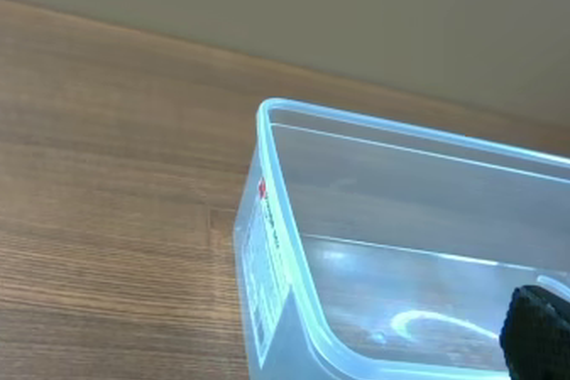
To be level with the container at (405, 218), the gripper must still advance 24.9 centimeters.
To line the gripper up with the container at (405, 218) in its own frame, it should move 11.0 centimeters to the right and 16.4 centimeters down.
